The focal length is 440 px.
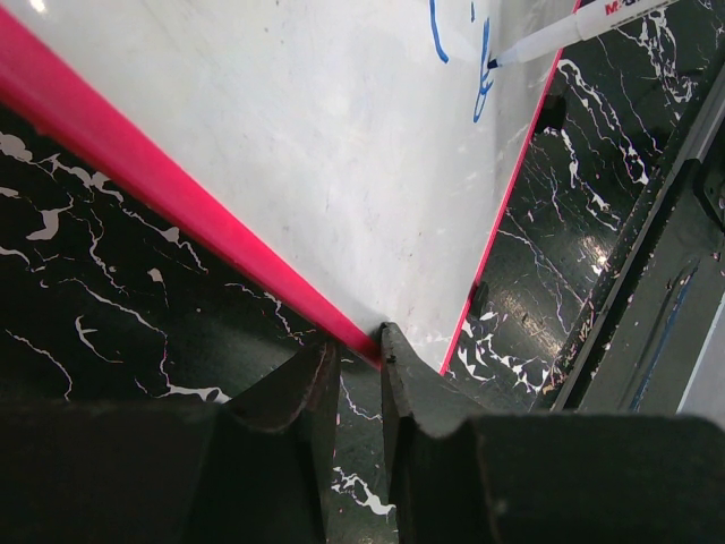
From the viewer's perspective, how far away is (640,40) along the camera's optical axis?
1.270 ft

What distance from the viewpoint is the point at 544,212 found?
13.01 inches

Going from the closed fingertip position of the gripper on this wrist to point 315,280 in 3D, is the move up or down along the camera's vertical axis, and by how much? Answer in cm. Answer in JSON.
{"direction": "up", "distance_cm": 1.8}

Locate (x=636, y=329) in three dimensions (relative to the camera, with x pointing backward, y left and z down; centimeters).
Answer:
(-38.3, -23.8, 4.6)

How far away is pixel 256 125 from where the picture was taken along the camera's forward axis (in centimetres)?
6.9

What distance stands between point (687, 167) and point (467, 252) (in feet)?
1.122

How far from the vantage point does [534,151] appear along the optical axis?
32.5 cm

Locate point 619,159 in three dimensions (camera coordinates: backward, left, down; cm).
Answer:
(-37.3, -21.7, -10.0)

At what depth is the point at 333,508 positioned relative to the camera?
0.823 ft

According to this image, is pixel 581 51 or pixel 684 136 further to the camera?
pixel 684 136

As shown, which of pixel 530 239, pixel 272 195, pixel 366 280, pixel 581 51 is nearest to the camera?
pixel 272 195

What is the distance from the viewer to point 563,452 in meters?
0.032

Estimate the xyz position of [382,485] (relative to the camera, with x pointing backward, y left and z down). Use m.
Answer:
(-0.268, -0.011, 0.128)

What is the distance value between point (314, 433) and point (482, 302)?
224 millimetres

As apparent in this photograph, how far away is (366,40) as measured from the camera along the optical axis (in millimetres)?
90

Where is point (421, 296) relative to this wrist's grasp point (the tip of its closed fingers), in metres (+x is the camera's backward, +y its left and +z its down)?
(-0.026, -0.025, -0.011)

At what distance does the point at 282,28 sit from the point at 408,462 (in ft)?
0.241

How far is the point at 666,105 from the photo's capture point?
0.407 meters

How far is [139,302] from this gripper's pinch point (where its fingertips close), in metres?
0.118

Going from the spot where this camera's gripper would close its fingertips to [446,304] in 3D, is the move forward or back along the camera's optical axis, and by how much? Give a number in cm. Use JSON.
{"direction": "forward", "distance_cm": 6.6}

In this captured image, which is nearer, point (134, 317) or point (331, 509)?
point (134, 317)

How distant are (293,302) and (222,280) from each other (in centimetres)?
14.5

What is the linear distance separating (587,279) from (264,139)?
344mm

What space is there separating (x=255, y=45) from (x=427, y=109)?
0.238 feet

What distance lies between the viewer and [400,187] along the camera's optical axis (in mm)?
126

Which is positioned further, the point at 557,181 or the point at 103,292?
the point at 557,181

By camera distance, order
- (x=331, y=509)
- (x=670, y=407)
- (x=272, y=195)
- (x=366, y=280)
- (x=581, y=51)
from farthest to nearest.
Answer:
(x=670, y=407) > (x=581, y=51) > (x=331, y=509) > (x=366, y=280) > (x=272, y=195)
